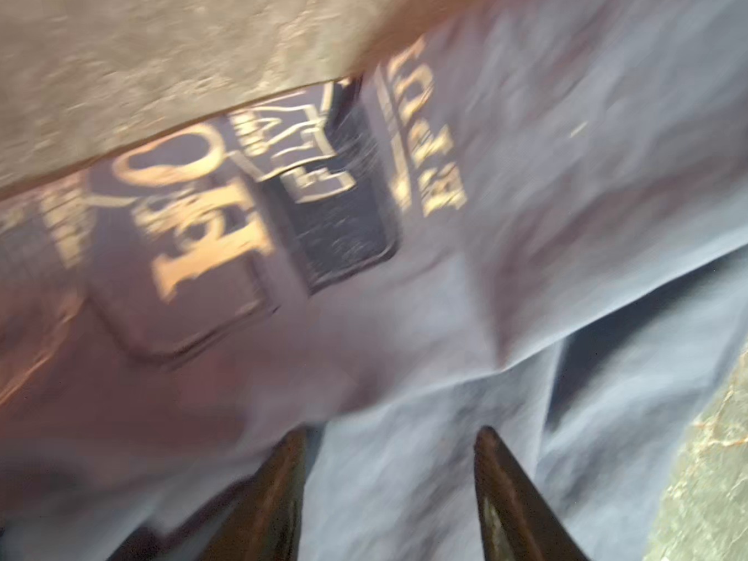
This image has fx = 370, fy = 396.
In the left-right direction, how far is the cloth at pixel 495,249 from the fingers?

About 1.4 inches right.

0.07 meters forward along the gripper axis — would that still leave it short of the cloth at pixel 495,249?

No

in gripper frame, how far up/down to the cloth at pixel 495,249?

The gripper should go 1.1 inches up.

